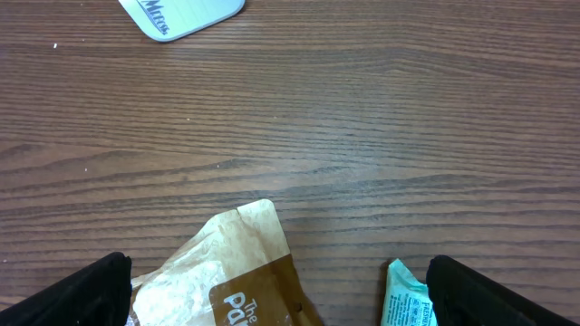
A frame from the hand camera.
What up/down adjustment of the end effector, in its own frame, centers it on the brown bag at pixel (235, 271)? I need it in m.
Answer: Move 0.076 metres down.
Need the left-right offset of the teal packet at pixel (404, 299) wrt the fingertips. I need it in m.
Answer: My estimate is 0.072 metres right.
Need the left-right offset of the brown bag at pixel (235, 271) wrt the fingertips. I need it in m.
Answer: My estimate is 0.035 metres left.
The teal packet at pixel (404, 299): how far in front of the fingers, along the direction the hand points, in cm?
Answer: 5.7 centimetres.
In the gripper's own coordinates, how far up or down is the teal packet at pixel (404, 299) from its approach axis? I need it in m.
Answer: Move the gripper 0.080 metres down.
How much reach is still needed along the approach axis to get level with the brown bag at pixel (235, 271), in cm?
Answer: About 7.5 centimetres, forward only.
